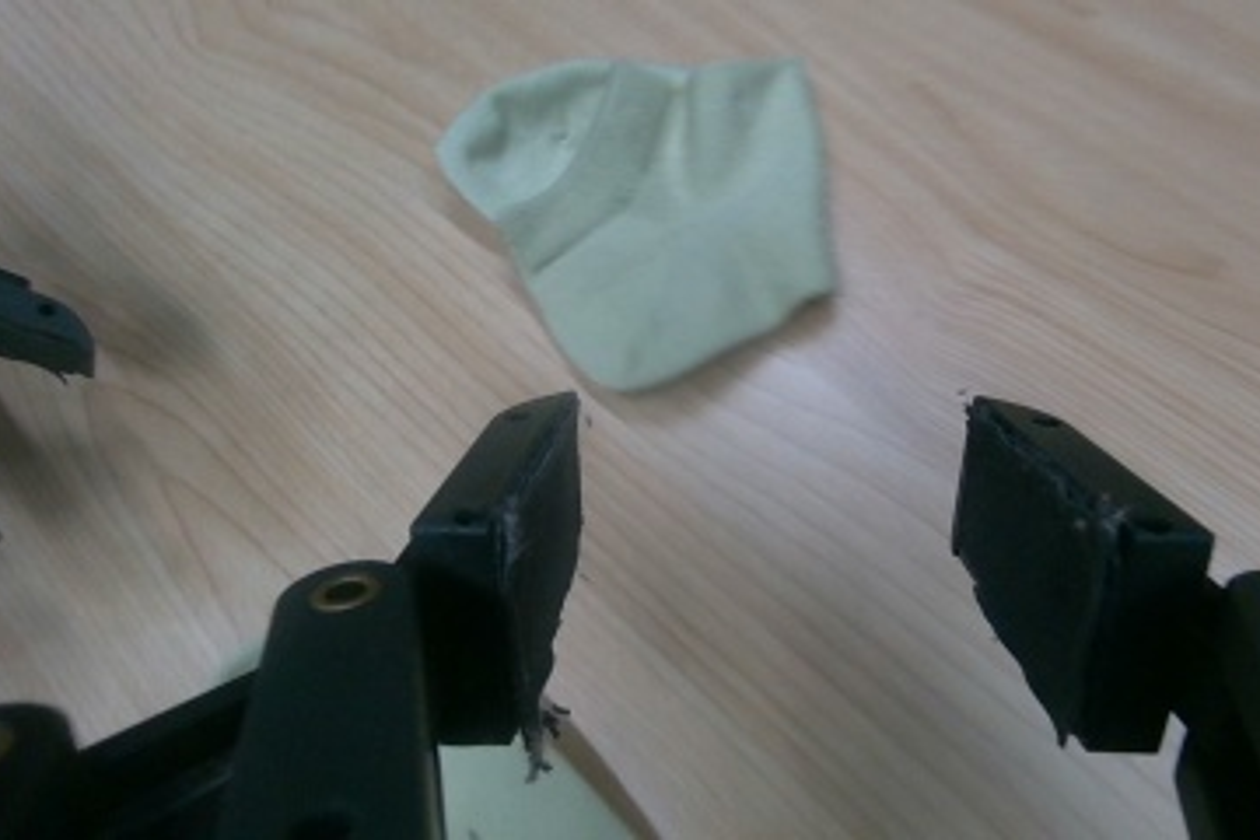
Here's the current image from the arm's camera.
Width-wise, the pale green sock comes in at 96 millimeters.
